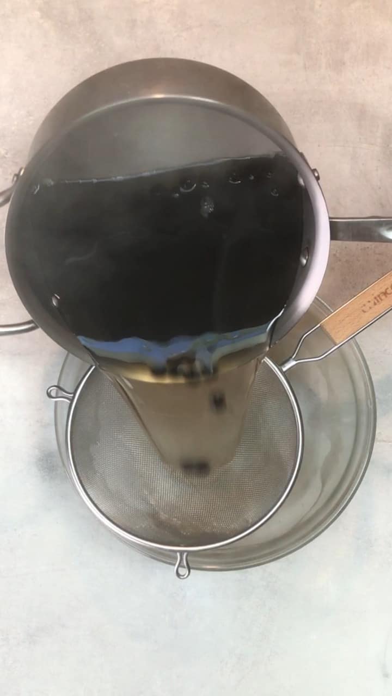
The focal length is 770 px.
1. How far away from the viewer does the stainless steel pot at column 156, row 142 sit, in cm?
51 cm
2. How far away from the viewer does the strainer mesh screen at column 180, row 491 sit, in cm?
72 cm
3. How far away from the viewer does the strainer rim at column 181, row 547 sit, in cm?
67 cm
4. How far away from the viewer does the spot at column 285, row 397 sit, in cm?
71 cm
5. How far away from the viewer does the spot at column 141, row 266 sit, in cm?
57 cm
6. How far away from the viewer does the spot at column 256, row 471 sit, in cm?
71 cm
